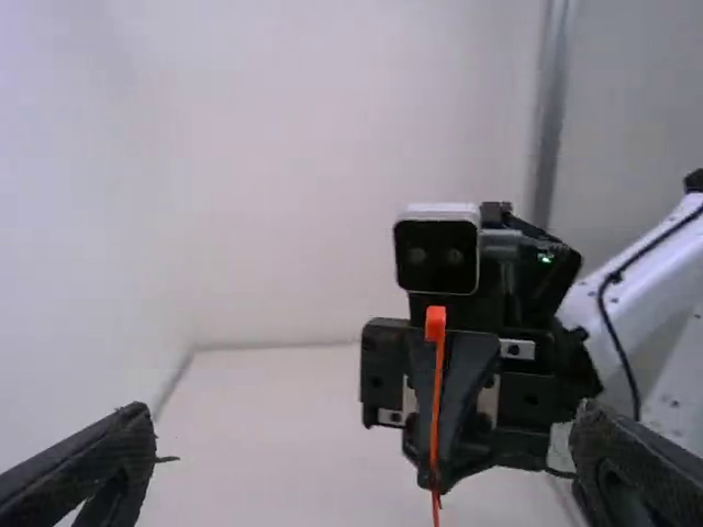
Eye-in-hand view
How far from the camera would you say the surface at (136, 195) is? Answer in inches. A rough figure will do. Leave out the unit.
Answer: 34
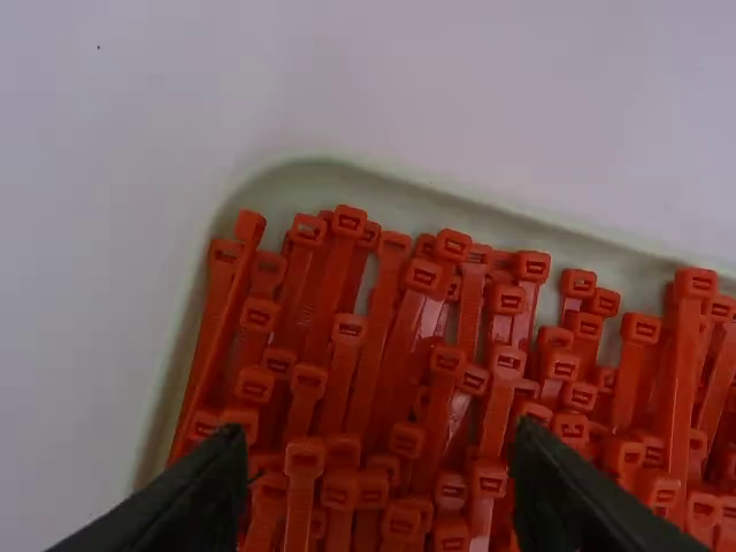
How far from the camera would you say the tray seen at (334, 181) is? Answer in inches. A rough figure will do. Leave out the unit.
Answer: 5
